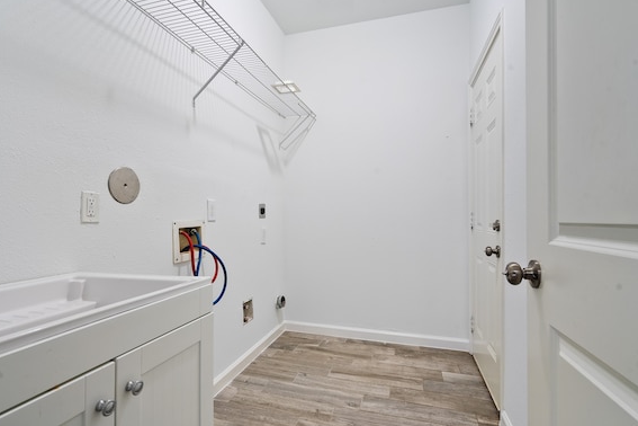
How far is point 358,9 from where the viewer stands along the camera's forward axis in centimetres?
251

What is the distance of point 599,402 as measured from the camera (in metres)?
0.51

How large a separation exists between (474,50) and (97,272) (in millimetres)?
2679

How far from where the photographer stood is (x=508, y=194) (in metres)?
1.52

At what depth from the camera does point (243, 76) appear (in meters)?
2.00

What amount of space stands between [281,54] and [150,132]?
1880 millimetres

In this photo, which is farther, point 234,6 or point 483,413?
point 234,6

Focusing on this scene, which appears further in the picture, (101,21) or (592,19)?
(101,21)

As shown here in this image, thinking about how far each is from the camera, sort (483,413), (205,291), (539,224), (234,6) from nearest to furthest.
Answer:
(539,224) < (205,291) < (483,413) < (234,6)

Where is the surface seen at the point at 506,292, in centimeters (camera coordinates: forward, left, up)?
(154, -91, -39)

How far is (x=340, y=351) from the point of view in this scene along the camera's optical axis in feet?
7.90

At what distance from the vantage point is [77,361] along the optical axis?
1.95 feet

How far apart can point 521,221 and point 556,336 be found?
0.84 metres

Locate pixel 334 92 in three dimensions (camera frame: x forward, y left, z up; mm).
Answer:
(2737, -131, 1051)

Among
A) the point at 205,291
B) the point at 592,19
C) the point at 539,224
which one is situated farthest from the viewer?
the point at 205,291

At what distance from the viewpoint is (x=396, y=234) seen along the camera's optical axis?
260cm

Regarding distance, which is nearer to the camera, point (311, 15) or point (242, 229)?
point (242, 229)

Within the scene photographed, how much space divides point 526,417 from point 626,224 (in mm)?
1218

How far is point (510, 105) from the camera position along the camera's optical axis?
4.93 feet

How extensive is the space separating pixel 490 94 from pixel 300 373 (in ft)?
6.90

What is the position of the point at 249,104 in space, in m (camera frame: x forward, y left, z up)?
(2.26, 0.52, 0.79)

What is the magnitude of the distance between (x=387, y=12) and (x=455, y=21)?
0.53 metres

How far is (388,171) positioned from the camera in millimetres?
2610
